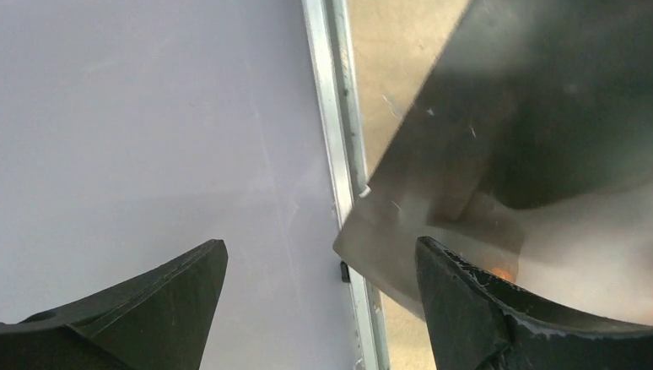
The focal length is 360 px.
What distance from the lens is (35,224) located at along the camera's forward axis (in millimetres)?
110

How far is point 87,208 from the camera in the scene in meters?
0.121

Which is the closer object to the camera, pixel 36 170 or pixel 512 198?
pixel 36 170

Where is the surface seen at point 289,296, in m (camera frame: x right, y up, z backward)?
(-0.022, -0.066, -0.216)

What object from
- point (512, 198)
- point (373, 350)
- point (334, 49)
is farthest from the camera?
point (373, 350)

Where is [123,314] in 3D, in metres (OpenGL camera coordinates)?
(-0.043, -0.027, -0.077)

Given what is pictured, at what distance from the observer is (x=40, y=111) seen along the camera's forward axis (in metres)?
0.109

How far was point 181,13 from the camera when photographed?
143 millimetres

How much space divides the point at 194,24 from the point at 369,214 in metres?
0.111

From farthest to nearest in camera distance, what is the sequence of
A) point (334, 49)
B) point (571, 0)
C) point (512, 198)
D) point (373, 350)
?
point (373, 350) > point (334, 49) > point (512, 198) > point (571, 0)

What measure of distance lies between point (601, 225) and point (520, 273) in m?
0.036

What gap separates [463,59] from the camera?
127mm

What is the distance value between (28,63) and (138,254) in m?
0.070

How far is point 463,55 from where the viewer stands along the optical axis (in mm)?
126

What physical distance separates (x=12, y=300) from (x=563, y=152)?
0.178 meters

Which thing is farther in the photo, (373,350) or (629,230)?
(373,350)

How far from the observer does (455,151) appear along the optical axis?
0.462 feet

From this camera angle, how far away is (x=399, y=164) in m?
0.155

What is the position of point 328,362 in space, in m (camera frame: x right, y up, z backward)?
(0.002, -0.123, -0.250)

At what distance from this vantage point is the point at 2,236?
0.340ft

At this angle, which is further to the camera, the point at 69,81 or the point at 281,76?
the point at 281,76

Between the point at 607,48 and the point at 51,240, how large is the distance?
0.179 m
